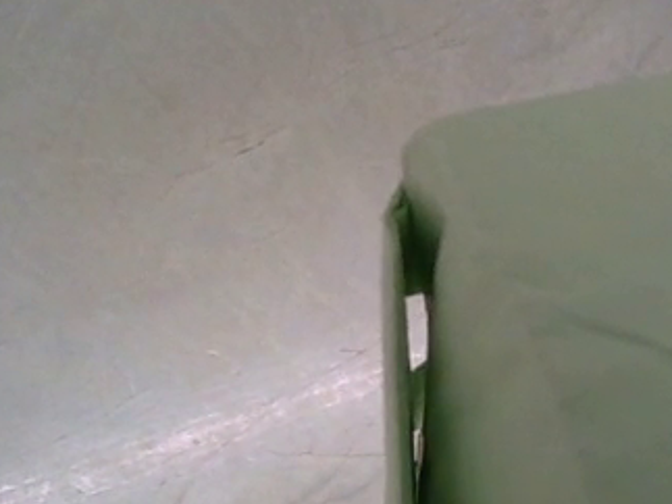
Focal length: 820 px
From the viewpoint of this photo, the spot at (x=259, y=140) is 24.5 centimetres away.
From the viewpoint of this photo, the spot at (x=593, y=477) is 5.6 centimetres away.
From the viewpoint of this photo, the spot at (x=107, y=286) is 24.2 centimetres away.
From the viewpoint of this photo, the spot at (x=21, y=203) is 22.7 centimetres away.
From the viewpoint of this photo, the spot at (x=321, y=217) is 26.0 centimetres away.
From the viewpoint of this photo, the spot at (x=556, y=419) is 6.1 centimetres away.
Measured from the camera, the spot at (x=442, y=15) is 25.5 centimetres away.
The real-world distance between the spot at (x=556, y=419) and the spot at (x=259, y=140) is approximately 19.4 centimetres.
